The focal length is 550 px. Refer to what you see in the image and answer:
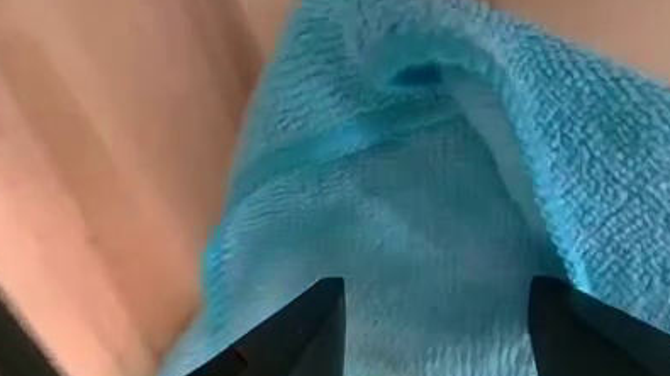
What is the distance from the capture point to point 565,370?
84 mm

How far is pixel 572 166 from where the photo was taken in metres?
0.10

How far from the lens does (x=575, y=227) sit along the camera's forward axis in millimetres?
103

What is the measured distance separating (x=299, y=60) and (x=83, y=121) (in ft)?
0.17

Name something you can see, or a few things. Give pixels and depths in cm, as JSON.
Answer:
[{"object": "blue cloth", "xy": [553, 222], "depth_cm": 10.3}]

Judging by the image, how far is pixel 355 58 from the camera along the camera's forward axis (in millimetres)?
103

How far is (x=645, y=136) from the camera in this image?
0.10m

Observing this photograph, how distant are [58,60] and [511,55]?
90mm

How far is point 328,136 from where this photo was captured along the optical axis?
0.11 metres

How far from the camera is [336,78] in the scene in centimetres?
10.6

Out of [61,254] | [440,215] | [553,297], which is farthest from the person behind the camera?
[61,254]

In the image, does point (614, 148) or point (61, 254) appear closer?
point (614, 148)

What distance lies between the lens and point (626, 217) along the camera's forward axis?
0.10 meters

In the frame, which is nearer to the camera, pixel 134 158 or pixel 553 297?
pixel 553 297

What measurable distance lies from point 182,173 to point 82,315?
0.05m

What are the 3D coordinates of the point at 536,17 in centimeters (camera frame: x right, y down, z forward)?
(3.8, -3.2, 9.9)

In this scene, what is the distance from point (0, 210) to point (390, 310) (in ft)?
0.31

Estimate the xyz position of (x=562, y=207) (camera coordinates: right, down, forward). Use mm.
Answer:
(44, 4, 102)
